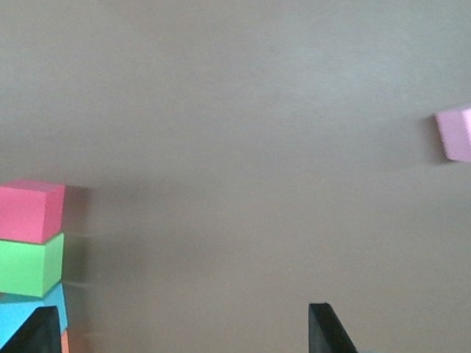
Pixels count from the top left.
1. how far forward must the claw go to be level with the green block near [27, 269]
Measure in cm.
30.0
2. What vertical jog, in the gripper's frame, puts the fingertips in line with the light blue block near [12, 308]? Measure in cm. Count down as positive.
14.8
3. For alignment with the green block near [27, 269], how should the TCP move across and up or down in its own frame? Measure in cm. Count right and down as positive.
(-19.5, 10.2)
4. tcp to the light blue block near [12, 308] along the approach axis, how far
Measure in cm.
30.0
